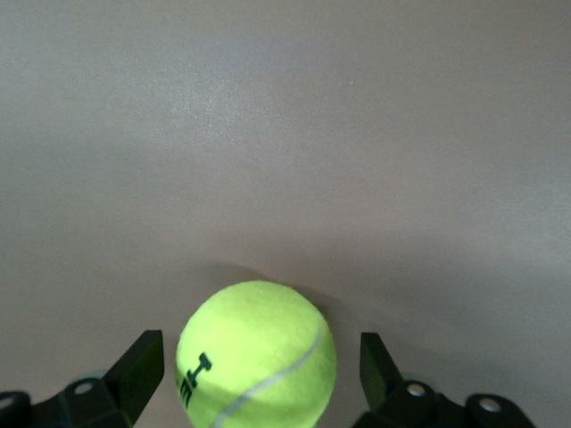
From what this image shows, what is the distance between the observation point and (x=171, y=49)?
167 mm

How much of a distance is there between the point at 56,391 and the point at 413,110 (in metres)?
0.231

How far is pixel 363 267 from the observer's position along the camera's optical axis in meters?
0.165

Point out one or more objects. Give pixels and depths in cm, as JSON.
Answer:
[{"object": "ball", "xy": [256, 352], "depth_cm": 12.2}]

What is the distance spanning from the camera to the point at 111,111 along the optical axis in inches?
6.72

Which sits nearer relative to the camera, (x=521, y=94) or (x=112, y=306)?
(x=521, y=94)

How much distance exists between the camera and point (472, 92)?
156mm

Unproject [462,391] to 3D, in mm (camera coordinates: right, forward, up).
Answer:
(84, 164, -85)

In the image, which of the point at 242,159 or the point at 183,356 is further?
the point at 242,159

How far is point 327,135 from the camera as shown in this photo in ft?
0.533

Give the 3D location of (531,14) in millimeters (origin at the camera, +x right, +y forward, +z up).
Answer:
(108, 152, 89)

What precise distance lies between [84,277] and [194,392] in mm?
94

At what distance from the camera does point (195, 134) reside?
16.8 cm

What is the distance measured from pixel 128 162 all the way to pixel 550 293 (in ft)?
0.691

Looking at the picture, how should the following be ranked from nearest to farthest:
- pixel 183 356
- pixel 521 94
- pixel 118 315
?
pixel 183 356
pixel 521 94
pixel 118 315

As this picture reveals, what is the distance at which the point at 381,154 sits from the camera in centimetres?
16.1

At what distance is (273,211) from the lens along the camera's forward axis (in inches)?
6.57

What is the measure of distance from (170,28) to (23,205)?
0.118 metres
